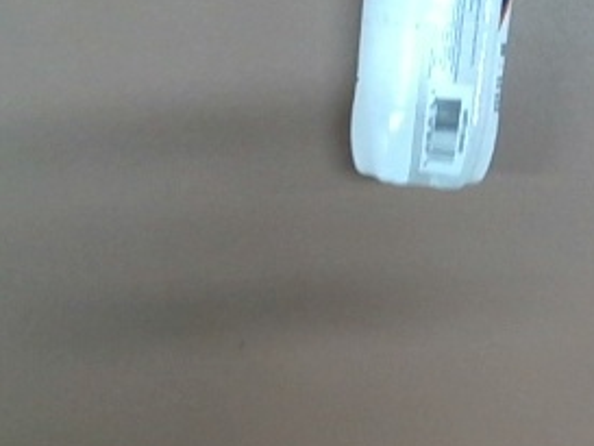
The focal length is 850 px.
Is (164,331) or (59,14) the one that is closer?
(59,14)

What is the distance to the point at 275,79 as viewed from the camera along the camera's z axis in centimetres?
48.1

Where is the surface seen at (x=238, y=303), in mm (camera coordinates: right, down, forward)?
(-34, 49, 513)

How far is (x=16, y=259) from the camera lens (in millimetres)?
528

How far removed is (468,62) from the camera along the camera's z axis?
1.297 feet

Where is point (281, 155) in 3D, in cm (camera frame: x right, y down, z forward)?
(-0.7, -3.8, 49.0)

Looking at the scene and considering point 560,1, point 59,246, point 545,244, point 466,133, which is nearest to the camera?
point 466,133

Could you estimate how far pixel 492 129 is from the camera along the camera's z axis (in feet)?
1.370

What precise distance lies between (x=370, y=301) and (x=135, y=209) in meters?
0.147

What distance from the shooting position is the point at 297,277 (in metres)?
0.504

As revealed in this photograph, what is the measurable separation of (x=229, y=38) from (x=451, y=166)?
151 mm

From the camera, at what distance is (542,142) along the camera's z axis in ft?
1.524

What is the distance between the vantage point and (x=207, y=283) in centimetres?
51.3

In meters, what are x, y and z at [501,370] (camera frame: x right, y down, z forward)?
(0.124, 0.090, 0.497)

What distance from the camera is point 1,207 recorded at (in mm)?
522

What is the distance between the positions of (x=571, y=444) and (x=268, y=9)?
315 mm

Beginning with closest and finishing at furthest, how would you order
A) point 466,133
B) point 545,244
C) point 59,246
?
point 466,133 → point 545,244 → point 59,246

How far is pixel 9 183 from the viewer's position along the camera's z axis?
1.701 ft

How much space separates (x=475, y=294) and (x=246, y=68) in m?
0.184

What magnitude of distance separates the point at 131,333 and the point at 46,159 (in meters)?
0.113

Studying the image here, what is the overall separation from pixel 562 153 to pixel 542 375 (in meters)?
0.136

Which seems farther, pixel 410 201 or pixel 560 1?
pixel 410 201

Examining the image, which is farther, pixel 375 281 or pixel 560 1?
pixel 375 281
